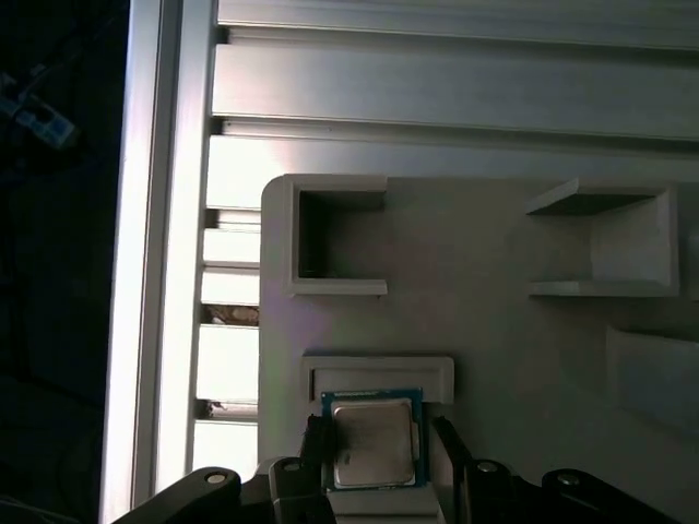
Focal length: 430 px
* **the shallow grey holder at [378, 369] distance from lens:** 16.5 cm
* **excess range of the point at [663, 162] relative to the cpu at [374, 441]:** 2.8 cm
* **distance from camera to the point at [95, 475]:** 99.7 cm
